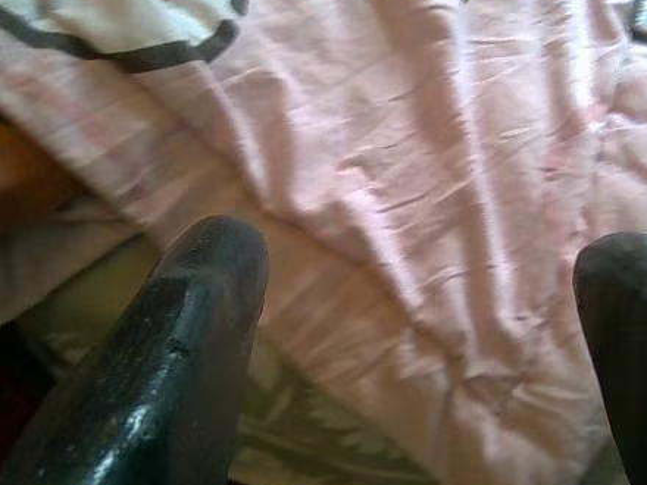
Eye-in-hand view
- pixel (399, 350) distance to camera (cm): 28.3
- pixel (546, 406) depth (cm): 26.2
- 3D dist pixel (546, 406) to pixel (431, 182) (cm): 12.2
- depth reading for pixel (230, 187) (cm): 30.4
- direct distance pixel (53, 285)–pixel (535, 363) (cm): 25.4
